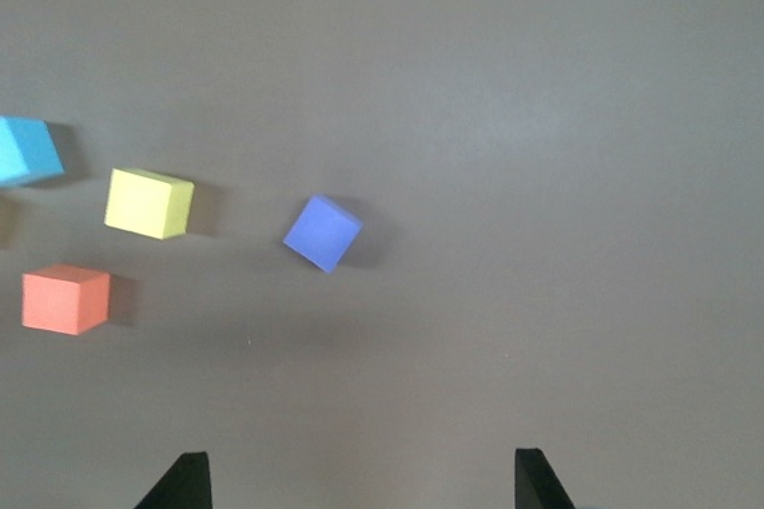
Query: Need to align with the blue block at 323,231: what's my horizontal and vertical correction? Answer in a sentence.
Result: Lining up the fingers on the blue block at 323,231 means moving them 6.3 centimeters left and 5.6 centimeters up.
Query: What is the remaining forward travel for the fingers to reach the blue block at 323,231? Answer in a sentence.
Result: The approach depth from the fingertips to the blue block at 323,231 is about 39.0 centimeters.
